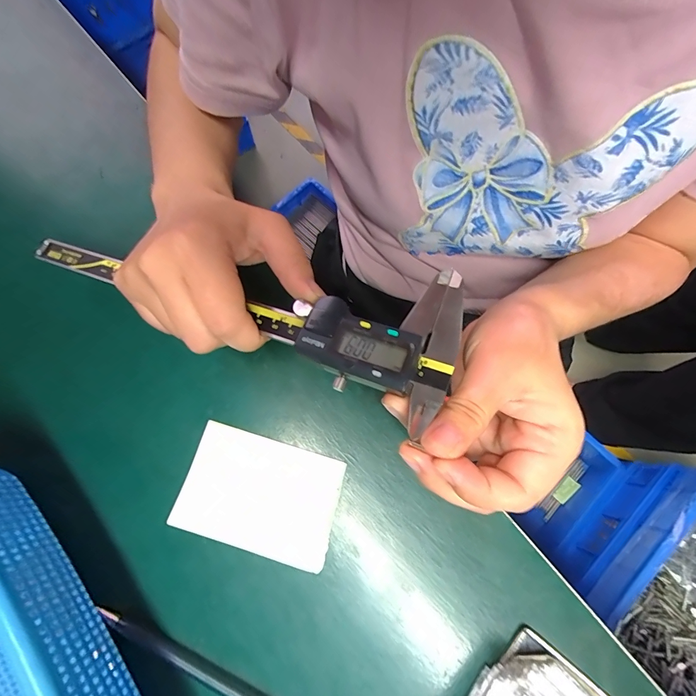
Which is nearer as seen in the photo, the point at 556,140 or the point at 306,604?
the point at 556,140

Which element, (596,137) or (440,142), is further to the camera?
(440,142)

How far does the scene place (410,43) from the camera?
0.17 meters

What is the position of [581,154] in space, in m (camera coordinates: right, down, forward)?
(0.122, -0.101, 0.189)

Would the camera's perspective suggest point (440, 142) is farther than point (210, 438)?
No

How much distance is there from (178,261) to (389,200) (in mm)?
147

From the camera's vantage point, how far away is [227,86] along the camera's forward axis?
228mm

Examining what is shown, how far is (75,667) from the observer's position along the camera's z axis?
0.19m

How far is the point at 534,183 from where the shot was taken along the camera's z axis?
0.22m

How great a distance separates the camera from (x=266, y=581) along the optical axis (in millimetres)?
221

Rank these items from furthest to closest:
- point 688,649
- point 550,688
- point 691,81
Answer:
point 688,649 → point 550,688 → point 691,81

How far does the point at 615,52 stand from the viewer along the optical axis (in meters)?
0.15

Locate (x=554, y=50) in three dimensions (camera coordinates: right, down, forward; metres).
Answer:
(0.090, -0.129, 0.157)

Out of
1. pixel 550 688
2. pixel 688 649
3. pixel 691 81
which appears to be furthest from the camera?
pixel 688 649

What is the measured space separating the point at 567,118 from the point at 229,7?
0.599ft

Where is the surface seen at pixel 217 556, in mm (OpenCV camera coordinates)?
(-80, 129, 223)

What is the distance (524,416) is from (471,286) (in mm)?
189

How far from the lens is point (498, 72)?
0.17 meters

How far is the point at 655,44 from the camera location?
152 millimetres

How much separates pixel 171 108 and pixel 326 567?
33.2 cm

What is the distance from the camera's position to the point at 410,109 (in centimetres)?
19.6

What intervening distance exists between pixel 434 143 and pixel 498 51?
5.0 cm

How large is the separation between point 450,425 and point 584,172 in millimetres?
159
